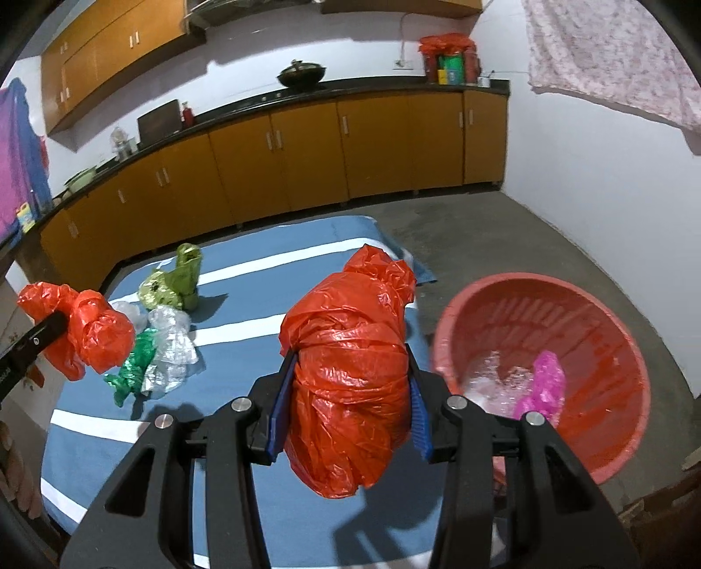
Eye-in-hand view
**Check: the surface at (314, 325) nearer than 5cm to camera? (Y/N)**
N.

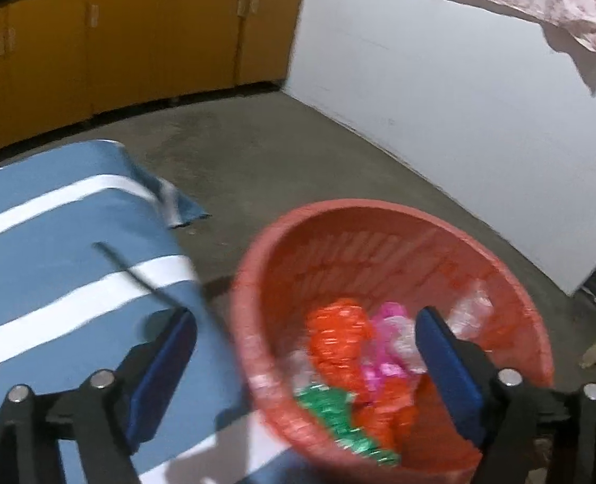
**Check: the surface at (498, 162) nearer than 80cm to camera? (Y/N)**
N.

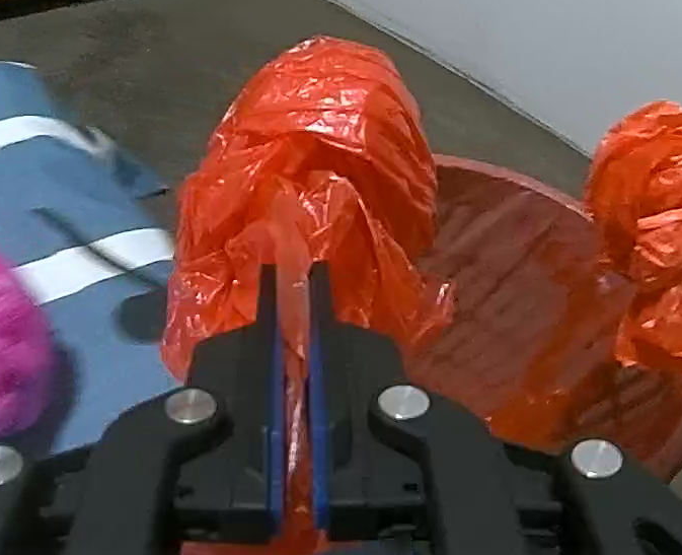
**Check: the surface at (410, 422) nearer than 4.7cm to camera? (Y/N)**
N.

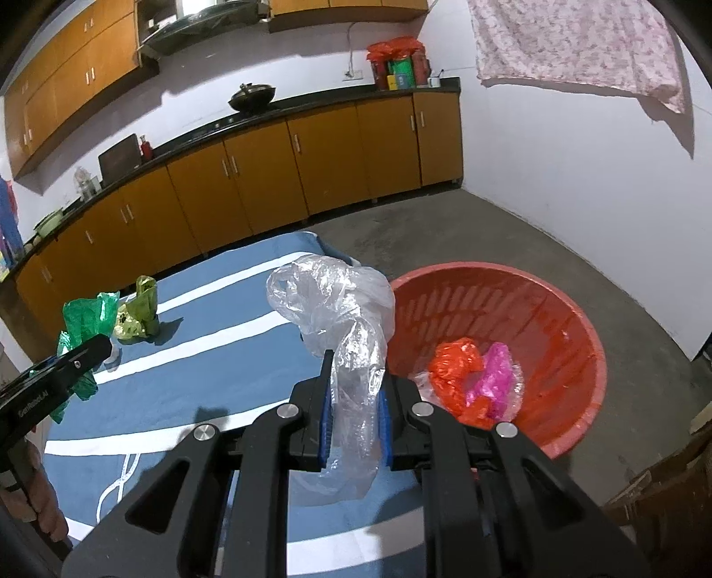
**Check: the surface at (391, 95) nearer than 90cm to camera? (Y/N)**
N.

